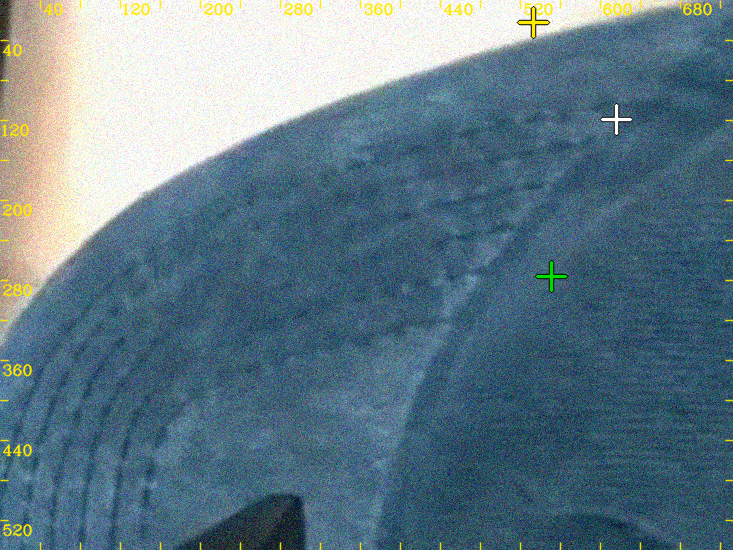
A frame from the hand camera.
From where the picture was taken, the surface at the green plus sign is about 109 mm away.
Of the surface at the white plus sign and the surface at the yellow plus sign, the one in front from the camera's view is the surface at the white plus sign.
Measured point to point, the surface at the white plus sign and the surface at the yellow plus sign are 29 mm apart.
